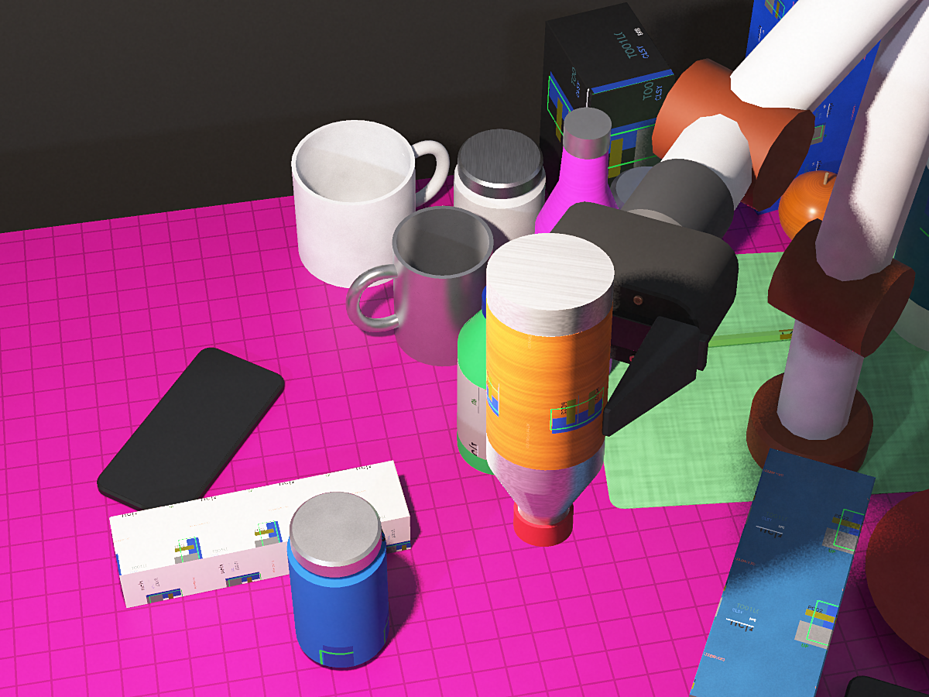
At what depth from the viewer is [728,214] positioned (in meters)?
1.037

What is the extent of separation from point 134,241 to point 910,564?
24.41 inches

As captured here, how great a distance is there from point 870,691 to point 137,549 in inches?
18.55

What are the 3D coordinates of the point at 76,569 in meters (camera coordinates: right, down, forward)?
(-0.255, 0.145, 1.274)

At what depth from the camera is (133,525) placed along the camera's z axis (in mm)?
1251

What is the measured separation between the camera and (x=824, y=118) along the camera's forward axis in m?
1.440

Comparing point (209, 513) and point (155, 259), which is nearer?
point (209, 513)

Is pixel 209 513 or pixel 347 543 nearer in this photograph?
pixel 347 543

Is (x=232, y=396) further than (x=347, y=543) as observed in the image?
Yes

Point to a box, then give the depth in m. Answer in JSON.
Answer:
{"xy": [238, 533], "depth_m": 1.247}

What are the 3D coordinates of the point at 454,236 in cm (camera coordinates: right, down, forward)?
(-0.7, -8.0, 138.6)

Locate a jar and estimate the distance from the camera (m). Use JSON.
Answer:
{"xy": [501, 182], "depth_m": 1.378}

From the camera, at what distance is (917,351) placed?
1.404 m

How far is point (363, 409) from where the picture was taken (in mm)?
1365

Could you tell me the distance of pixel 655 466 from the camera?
4.374 ft

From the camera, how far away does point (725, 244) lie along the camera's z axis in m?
0.986

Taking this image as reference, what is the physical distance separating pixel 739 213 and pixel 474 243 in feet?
0.780

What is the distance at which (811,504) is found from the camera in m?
1.058

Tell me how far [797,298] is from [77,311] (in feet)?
1.759
